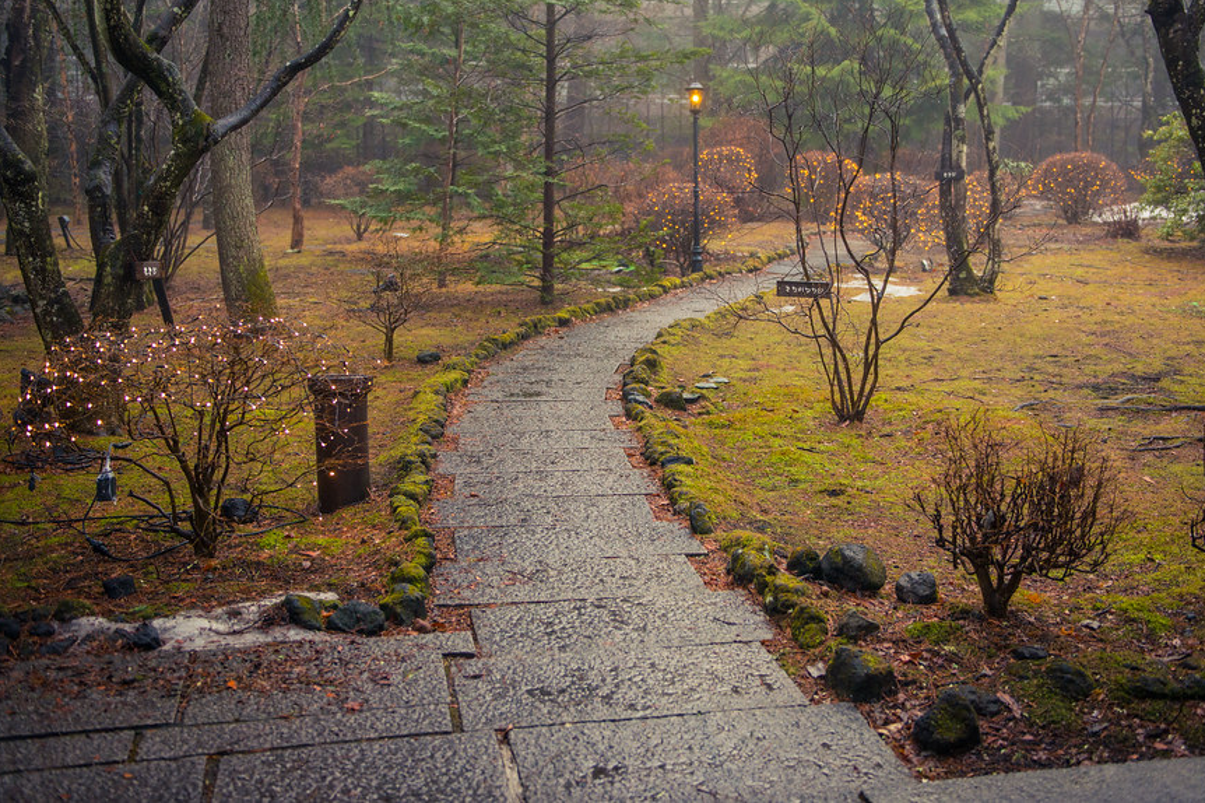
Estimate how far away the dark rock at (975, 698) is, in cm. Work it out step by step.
Edges: (944, 690), (1002, 711)
Actual span ≈ 24.1 cm
Span in pixels = √((1002 - 944)² + (711 - 690)²) = 62 px
Focal length ≈ 1000 px
Distance = focal length · actual span / span in pixels = 1000 · 24.1 / 62 = 388.7 cm
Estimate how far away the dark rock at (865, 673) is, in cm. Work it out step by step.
Edges: (826, 676), (895, 676)
Actual span ≈ 28.2 cm
Span in pixels = 895 - 826 = 69 px
Distance = focal length · actual span / span in pixels = 1000 · 28.2 / 69 = 408.7 cm
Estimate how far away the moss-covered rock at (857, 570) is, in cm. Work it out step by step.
Edges: (820, 567), (885, 567)
Actual span ≈ 34.0 cm
Span in pixels = 885 - 820 = 65 px
Distance = focal length · actual span / span in pixels = 1000 · 34.0 / 65 = 523.1 cm
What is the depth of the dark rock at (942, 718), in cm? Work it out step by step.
Edges: (912, 729), (979, 728)
Actual span ≈ 24.9 cm
Span in pixels = √((979 - 912)² + (729 - 728)²) = 67 px
Distance = focal length · actual span / span in pixels = 1000 · 24.9 / 67 = 371.6 cm
